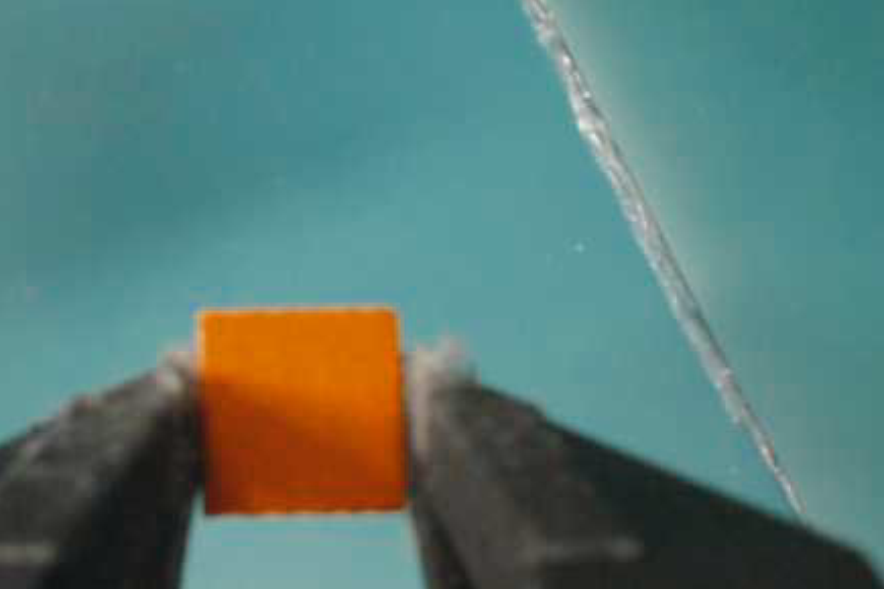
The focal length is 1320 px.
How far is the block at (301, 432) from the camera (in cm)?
15.0
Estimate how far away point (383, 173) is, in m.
0.299
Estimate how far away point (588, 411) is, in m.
0.298
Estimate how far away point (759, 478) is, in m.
0.302
